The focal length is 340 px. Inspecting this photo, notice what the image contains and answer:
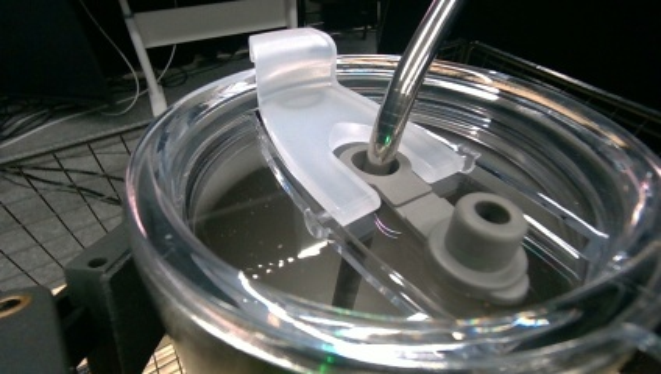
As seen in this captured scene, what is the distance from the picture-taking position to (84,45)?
128.8cm

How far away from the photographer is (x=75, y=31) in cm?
125.9

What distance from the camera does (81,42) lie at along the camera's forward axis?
4.202 feet
